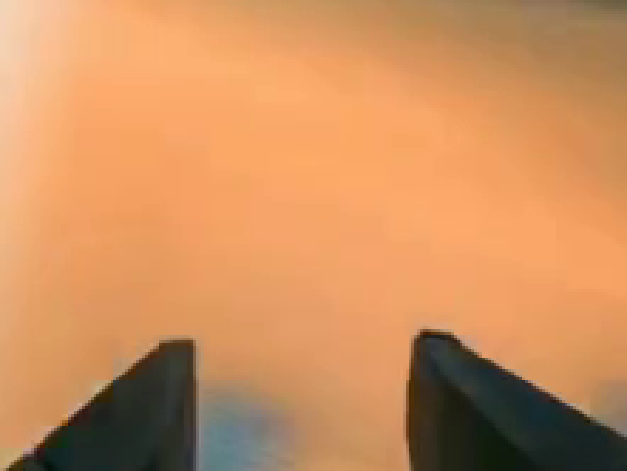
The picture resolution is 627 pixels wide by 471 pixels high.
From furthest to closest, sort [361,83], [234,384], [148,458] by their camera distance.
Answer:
[361,83], [234,384], [148,458]

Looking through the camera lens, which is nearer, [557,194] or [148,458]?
[148,458]

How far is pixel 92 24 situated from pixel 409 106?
91mm

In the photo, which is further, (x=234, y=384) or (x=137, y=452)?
(x=234, y=384)

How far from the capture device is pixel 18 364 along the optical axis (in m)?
0.228

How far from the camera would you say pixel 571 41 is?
26.2 centimetres

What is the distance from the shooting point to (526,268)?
245mm

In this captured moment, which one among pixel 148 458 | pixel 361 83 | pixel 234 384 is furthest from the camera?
pixel 361 83

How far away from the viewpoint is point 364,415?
9.14 inches

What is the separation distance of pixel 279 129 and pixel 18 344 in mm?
89

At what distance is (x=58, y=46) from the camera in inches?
9.83

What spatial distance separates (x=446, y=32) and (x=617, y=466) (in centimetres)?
20.0

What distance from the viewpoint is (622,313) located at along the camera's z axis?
0.804ft

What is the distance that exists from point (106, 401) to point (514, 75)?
7.80 inches

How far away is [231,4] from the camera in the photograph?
25.8cm

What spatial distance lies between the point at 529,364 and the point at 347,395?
0.153ft

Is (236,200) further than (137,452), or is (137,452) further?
(236,200)

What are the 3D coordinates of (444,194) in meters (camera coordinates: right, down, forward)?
(0.034, -0.011, 0.249)

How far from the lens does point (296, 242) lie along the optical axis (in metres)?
0.242

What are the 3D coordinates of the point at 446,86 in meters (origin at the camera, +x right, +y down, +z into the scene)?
(0.036, -0.041, 0.256)

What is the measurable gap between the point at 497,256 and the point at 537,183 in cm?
2.3

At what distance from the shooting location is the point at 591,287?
0.246 m

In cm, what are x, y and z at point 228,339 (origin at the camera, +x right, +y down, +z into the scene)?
(-2.2, 2.6, 23.4)
